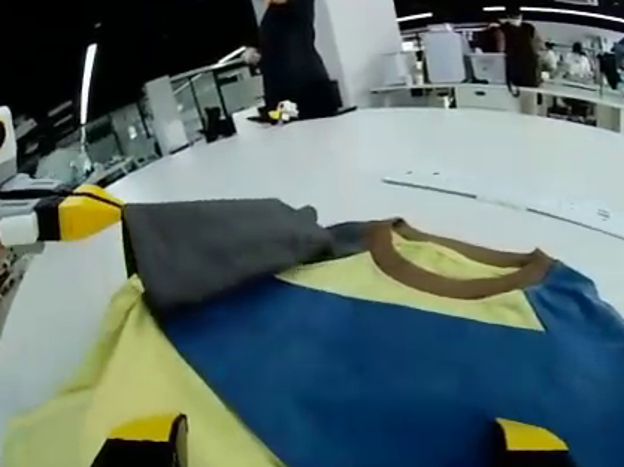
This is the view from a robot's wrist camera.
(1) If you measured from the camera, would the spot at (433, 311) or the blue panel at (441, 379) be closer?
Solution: blue panel at (441, 379)
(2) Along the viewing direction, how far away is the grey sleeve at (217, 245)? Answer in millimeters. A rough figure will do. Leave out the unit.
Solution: 224
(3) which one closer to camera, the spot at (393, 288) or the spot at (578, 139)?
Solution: spot at (393, 288)
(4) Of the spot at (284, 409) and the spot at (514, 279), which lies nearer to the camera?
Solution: spot at (284, 409)
